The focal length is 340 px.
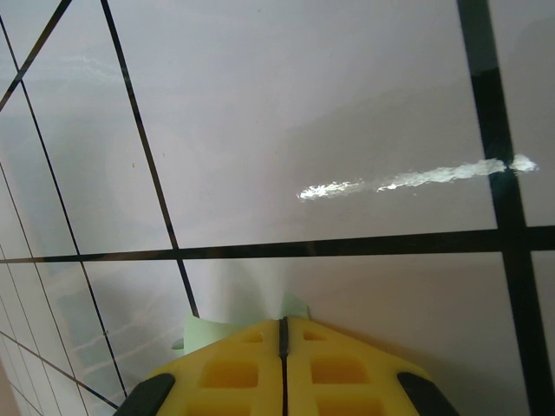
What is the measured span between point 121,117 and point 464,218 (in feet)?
0.373

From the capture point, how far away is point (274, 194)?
3.34 inches

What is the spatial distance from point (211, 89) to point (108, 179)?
0.076 meters

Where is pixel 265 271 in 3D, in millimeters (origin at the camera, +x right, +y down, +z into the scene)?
(-3, 16, 94)

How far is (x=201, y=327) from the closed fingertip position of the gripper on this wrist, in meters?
0.042

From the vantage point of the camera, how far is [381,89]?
0.204 ft

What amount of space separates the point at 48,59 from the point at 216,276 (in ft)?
0.413

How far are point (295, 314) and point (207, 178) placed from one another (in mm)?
45

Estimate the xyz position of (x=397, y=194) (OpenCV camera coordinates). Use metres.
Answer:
(0.023, -0.003, 0.065)

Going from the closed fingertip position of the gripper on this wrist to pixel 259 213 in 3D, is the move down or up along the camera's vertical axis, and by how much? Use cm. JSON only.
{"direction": "up", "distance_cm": 3.4}

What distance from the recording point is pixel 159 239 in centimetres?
12.7

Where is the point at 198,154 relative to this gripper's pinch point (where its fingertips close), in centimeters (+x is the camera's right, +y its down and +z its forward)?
(-2.5, -5.1, 0.7)

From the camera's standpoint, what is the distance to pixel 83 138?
0.146 m

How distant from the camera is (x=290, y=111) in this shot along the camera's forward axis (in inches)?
2.98

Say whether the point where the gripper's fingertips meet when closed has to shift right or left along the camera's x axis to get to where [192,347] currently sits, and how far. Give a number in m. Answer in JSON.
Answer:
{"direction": "left", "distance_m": 0.034}

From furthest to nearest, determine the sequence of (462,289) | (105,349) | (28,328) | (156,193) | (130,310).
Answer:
(28,328) → (105,349) → (130,310) → (156,193) → (462,289)

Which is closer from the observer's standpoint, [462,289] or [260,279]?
[462,289]

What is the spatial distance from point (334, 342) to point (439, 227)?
0.033 metres

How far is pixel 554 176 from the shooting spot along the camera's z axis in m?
0.050

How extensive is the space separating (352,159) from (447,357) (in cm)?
4.4

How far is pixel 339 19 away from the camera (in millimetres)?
64

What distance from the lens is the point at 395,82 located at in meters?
0.060

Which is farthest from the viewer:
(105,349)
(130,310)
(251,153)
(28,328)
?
(28,328)

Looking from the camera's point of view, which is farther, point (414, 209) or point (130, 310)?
point (130, 310)

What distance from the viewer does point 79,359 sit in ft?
0.797

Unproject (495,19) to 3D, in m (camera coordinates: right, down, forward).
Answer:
(0.032, -0.028, 0.049)

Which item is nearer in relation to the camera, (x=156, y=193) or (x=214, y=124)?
(x=214, y=124)
